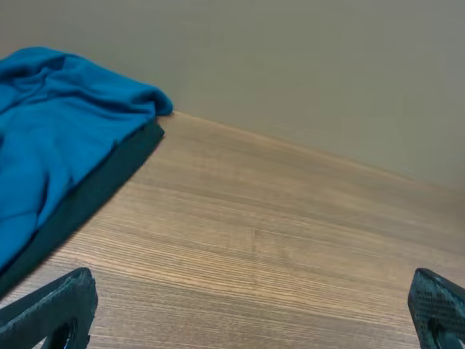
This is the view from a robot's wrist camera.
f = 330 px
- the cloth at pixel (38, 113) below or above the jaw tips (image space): above
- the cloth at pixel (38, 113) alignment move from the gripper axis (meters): left: 0.267 and down: 0.040
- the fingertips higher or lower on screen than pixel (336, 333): higher
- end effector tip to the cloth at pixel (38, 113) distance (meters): 0.413
